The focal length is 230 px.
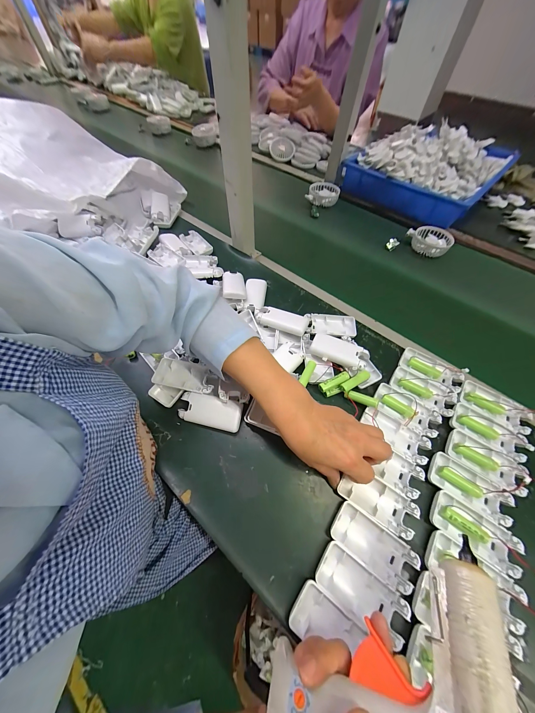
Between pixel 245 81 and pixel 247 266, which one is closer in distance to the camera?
pixel 245 81

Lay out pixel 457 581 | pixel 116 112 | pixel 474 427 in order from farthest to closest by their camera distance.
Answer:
1. pixel 116 112
2. pixel 474 427
3. pixel 457 581

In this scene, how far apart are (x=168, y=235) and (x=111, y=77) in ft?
4.56

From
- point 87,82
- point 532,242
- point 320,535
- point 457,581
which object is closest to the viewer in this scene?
point 457,581

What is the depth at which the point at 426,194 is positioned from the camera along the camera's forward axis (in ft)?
1.98

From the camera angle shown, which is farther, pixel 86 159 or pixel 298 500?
pixel 86 159

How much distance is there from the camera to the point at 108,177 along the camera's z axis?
0.54 metres

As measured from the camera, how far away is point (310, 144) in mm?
824

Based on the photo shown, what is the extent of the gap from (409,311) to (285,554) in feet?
1.88

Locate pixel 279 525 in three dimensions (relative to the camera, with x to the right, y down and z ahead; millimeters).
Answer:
(15, 213, 295)

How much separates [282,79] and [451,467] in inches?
55.75

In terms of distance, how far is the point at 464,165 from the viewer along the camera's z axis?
744 mm

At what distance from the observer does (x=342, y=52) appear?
32.74 inches

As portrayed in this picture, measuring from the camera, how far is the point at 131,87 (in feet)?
3.65

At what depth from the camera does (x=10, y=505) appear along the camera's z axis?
0.474ft

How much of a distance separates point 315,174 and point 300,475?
0.96 meters

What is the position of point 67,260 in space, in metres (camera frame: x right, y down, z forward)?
(-0.166, -0.080, 0.195)

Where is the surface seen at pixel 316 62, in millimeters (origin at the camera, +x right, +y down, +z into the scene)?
(195, -1162, 926)

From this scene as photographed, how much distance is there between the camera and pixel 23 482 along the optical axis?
0.15 m

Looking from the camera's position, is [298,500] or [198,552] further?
[198,552]

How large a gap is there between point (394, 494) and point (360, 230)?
639 millimetres

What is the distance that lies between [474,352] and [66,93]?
6.932 feet

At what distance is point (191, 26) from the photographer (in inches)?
39.10
